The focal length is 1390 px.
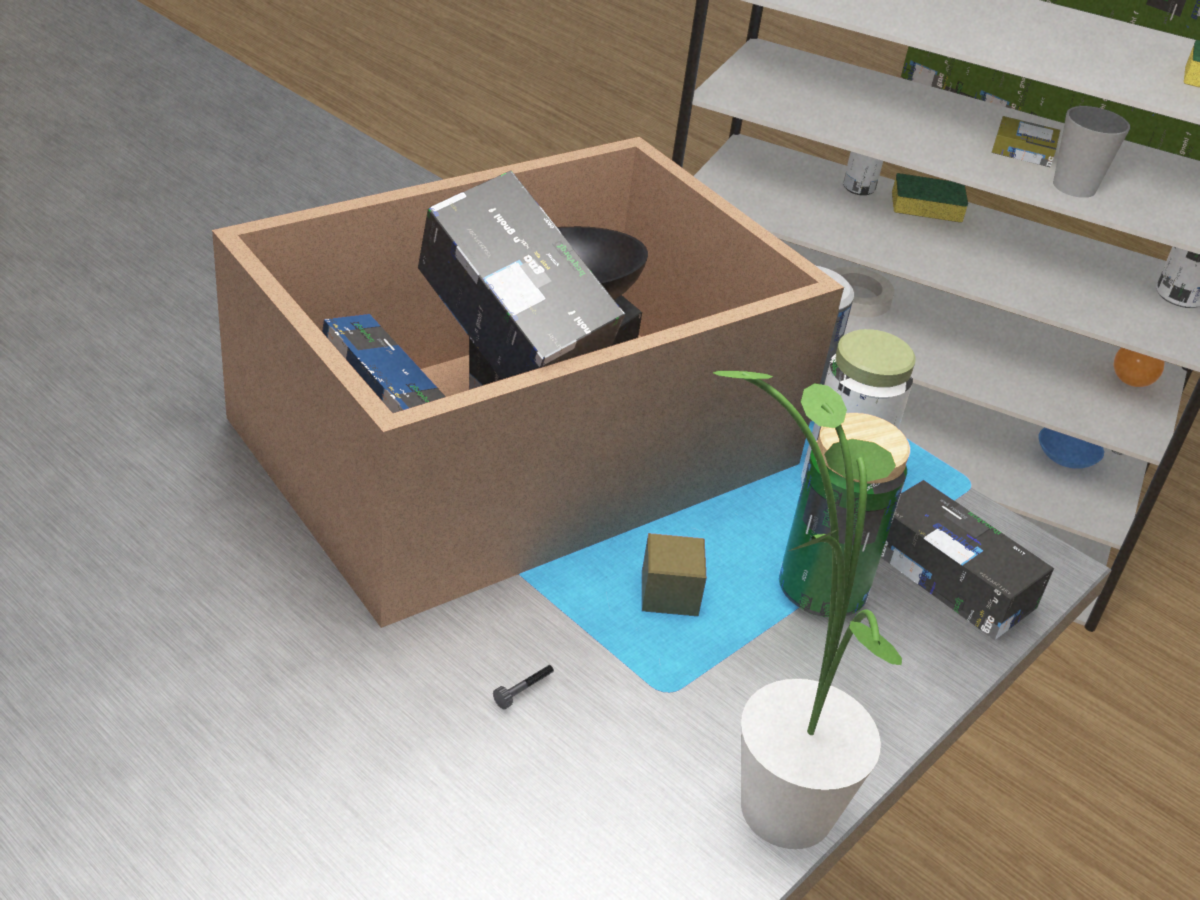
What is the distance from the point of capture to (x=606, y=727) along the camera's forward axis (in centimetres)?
90.0

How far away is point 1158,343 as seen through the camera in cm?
197.0

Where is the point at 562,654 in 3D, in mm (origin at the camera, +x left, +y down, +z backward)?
(25, 139, -946)

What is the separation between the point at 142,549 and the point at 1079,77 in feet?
4.536

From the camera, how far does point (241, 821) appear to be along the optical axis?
32.14 inches

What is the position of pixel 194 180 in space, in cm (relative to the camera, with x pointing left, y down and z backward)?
(40.4, -26.8, -138.8)

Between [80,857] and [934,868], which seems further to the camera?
[934,868]

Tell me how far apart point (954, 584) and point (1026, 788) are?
1097 millimetres

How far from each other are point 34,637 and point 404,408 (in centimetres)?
28.4

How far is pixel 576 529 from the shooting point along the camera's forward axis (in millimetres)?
1010

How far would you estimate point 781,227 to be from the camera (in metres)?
2.115

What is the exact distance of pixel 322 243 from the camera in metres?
1.043

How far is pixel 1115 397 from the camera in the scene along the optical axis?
2155 mm

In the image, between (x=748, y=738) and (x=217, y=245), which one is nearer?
(x=748, y=738)

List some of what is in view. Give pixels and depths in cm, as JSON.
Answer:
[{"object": "cube", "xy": [673, 574], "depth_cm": 96.0}, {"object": "jar", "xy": [812, 518], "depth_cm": 95.1}]

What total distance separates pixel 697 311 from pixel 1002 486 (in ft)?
3.970

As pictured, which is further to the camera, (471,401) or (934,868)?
(934,868)

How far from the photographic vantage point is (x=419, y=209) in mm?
1077
